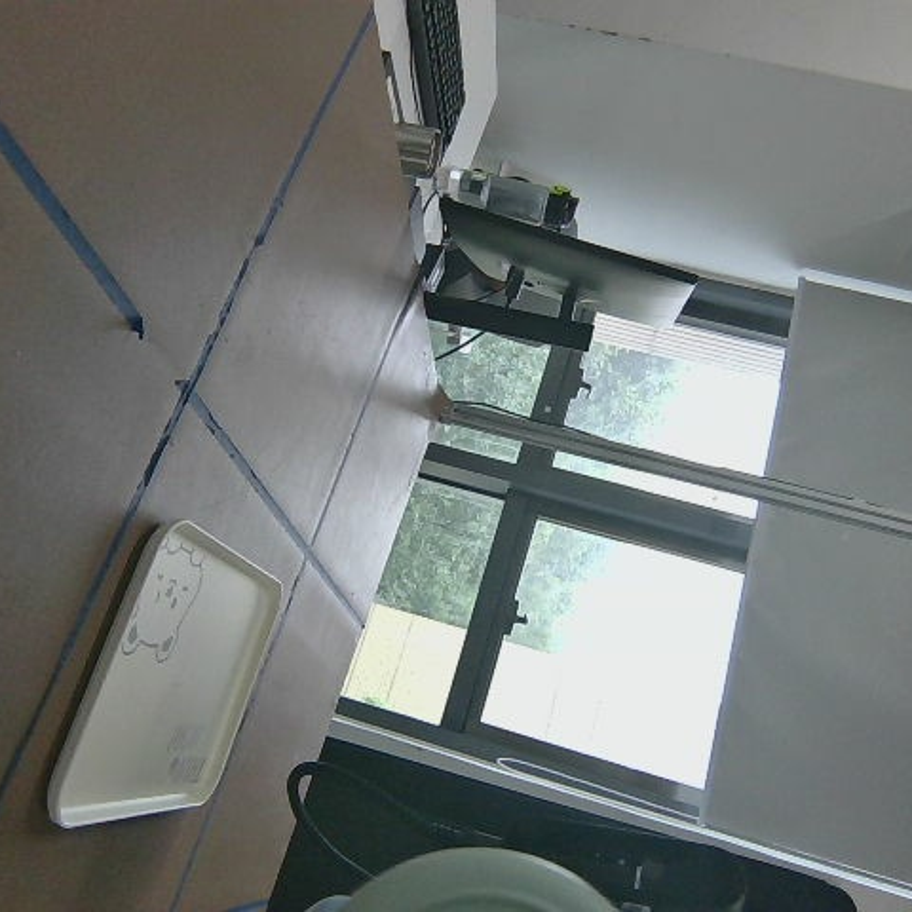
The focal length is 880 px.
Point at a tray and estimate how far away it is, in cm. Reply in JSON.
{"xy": [173, 679], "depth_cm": 73.1}
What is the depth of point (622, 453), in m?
1.440
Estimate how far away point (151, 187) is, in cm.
52.7
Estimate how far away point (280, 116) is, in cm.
66.9
